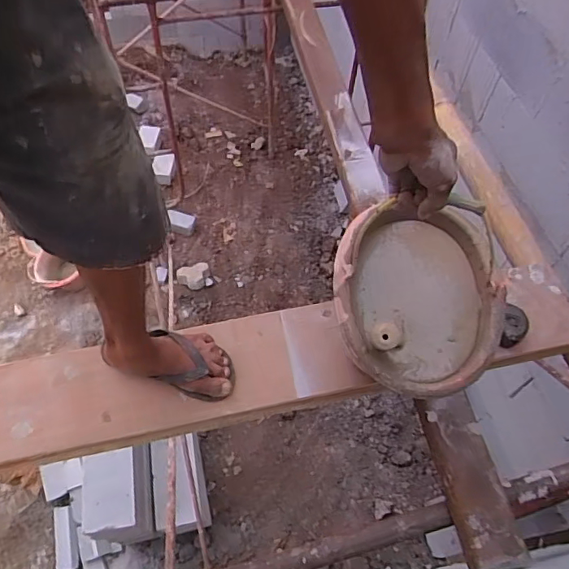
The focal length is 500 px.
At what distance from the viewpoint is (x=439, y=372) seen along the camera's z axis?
2.280 ft

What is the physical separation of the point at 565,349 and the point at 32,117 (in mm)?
990

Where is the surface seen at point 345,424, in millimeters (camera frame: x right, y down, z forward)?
(304, 699, 2483)

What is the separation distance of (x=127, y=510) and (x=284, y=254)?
155.9 cm

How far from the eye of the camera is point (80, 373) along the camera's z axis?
0.862 meters

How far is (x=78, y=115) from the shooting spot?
18.03 inches

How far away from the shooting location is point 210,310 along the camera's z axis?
2.704 meters

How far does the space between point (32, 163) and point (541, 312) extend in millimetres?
932

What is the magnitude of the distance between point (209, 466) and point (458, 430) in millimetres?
1742

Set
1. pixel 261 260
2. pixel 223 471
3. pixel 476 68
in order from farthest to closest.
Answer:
pixel 261 260
pixel 223 471
pixel 476 68

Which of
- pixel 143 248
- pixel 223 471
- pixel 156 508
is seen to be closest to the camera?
pixel 143 248

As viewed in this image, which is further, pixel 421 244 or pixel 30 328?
pixel 30 328

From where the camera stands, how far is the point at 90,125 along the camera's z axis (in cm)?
46.8

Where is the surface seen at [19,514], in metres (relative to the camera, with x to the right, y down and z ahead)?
(-1.201, 1.042, 2.222)

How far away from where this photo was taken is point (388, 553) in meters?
2.137

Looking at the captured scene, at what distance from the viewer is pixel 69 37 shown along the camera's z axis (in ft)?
1.398

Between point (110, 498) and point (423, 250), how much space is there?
5.010ft

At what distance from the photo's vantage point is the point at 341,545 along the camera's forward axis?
2.747ft

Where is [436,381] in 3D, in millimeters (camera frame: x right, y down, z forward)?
(206, 132, 683)

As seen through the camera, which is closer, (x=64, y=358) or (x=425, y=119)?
(x=425, y=119)

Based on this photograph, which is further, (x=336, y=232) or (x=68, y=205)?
(x=336, y=232)

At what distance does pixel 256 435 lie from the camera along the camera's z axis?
2.398m

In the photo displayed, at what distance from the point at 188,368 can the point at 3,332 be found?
212.4 centimetres
